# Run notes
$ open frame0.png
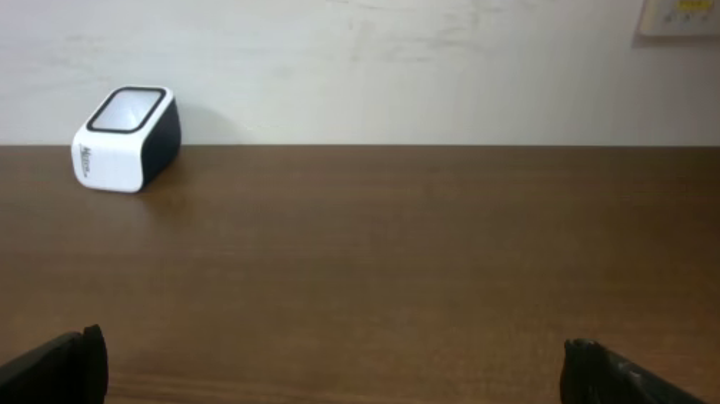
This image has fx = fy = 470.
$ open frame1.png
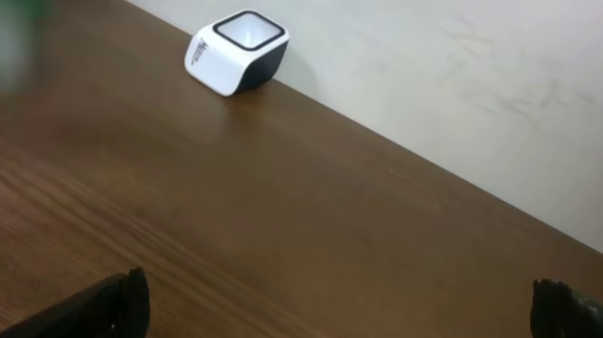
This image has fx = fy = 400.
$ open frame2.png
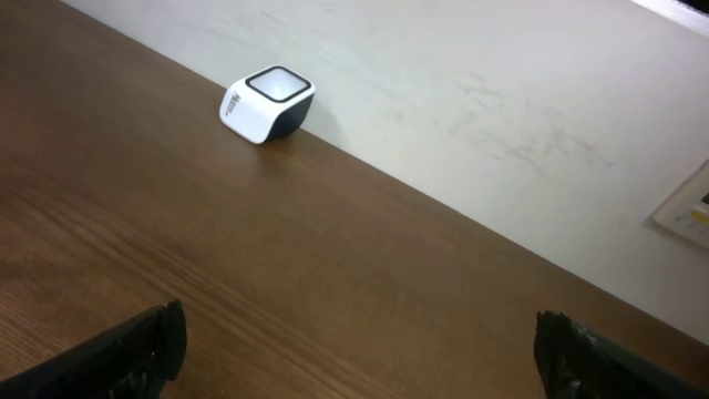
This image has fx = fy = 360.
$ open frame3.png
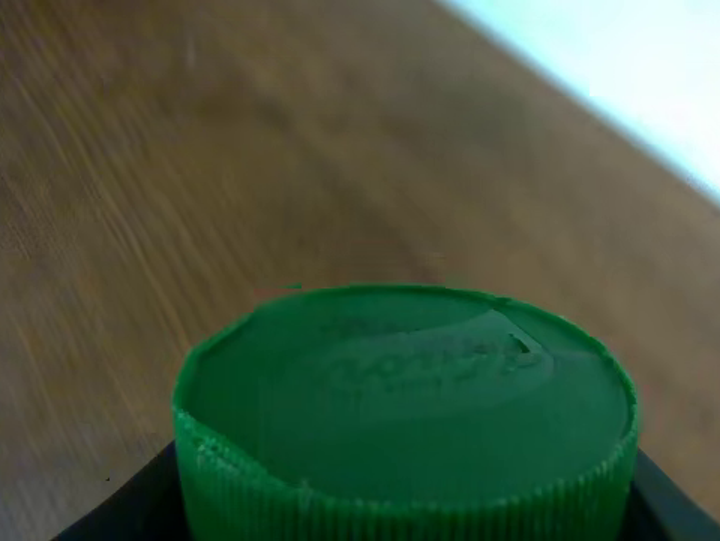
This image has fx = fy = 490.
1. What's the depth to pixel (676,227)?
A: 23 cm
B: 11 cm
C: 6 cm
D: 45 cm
A
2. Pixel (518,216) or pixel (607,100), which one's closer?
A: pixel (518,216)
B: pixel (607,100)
A
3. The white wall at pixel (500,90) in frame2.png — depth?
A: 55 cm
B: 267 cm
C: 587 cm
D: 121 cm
A
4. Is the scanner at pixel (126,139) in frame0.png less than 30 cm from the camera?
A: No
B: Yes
A
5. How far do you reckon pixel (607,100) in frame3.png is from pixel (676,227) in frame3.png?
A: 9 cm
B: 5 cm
A
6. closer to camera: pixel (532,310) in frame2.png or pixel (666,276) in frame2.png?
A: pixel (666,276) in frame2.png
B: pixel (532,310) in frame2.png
B
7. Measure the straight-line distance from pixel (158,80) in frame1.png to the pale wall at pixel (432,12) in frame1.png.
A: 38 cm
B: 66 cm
A
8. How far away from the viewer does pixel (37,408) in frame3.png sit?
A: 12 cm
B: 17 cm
B
